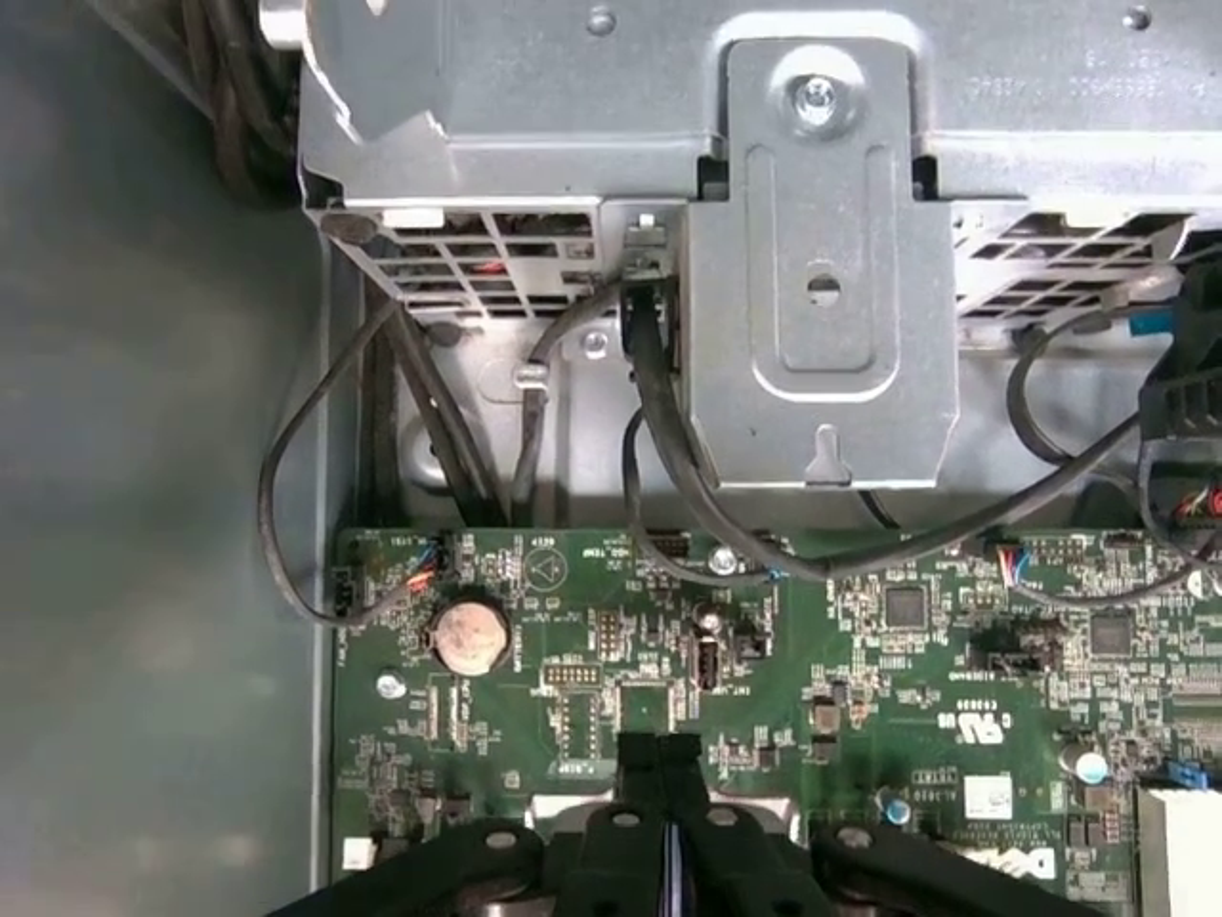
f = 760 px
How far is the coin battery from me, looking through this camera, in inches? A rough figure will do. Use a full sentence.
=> The camera sees the coin battery at a depth of 8 inches.
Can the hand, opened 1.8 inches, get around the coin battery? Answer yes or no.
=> yes
